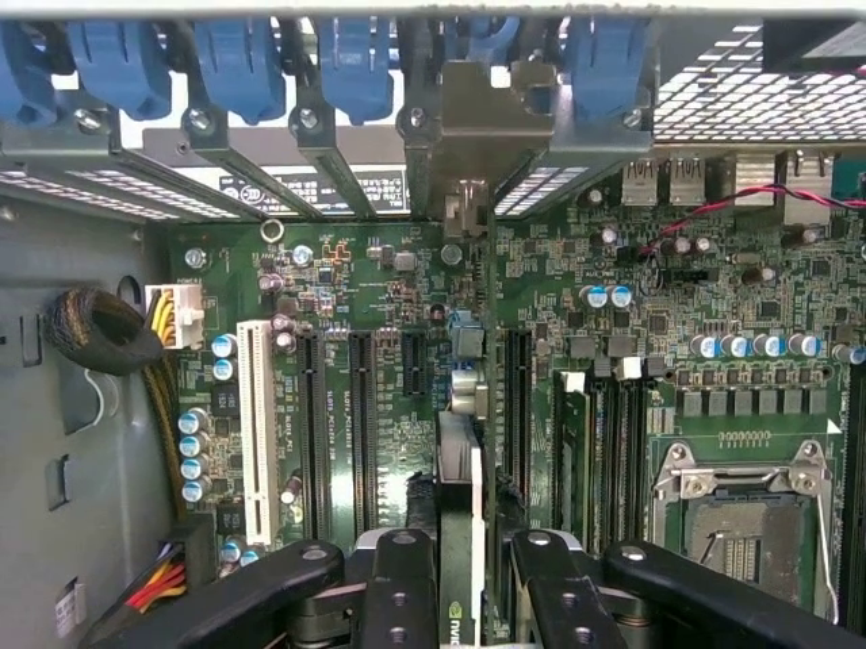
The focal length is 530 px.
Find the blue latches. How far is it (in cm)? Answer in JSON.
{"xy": [356, 61], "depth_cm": 8.5}
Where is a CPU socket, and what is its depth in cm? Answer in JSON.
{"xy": [742, 522], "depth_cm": 22.0}
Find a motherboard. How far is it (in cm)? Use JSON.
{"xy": [378, 284], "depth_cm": 21.0}
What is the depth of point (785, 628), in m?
0.075
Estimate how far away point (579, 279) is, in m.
0.212
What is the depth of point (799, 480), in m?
0.219
